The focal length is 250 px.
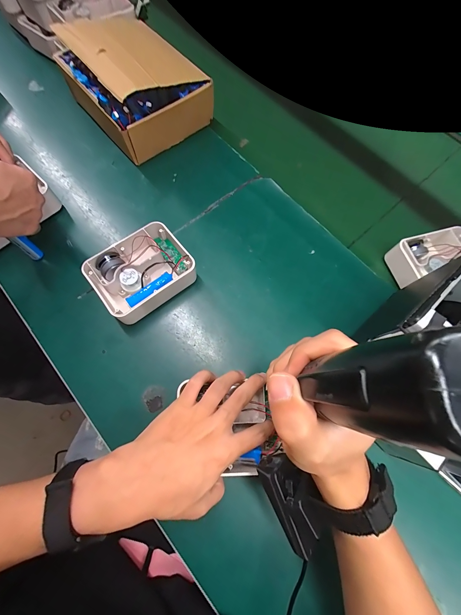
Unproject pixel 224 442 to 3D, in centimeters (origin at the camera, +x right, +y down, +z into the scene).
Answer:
(-0.6, 13.3, 24.7)

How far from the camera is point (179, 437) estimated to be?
0.793 feet

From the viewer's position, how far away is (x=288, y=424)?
0.421 ft

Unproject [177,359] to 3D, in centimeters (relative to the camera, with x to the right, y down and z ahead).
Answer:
(-7.3, 7.1, 34.5)

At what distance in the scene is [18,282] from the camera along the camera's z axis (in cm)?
36.0

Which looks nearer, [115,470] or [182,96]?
[115,470]

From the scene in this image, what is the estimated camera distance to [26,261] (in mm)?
376

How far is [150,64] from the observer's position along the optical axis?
0.38 metres

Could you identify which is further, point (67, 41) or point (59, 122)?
point (59, 122)

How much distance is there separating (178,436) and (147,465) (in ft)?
0.11

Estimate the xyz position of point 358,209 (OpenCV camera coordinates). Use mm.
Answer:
(248, -190, 486)

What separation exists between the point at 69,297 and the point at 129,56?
0.37 m

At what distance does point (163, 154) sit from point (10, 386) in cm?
50.7

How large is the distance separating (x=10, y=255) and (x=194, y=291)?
0.28 m

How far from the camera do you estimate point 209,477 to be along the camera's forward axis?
23.4cm

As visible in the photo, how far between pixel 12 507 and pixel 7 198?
11.80 inches

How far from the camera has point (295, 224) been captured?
0.42 meters

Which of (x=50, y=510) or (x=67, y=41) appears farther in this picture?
(x=67, y=41)

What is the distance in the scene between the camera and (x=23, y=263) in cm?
37.4

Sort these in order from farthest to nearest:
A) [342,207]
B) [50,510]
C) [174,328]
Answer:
[342,207], [174,328], [50,510]

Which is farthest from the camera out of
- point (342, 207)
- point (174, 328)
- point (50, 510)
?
point (342, 207)

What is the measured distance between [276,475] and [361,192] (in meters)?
0.50

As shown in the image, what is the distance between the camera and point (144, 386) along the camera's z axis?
331 mm
